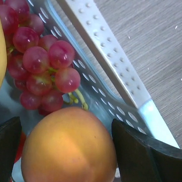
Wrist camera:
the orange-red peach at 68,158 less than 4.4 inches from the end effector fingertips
Yes.
